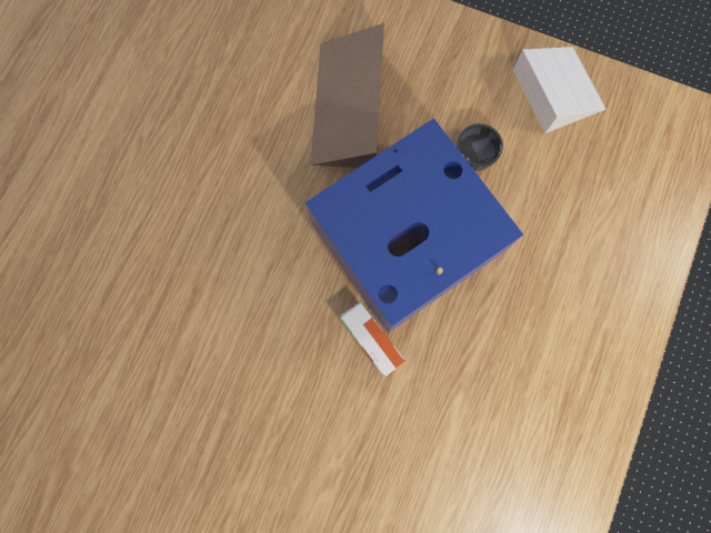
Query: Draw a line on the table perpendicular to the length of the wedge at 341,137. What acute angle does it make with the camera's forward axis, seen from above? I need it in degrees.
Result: 86°.
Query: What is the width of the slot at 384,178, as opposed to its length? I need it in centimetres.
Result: 1 centimeter.
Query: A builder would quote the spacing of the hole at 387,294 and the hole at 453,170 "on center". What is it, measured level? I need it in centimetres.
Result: 14 centimeters.
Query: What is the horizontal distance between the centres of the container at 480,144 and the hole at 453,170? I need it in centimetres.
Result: 7 centimeters.
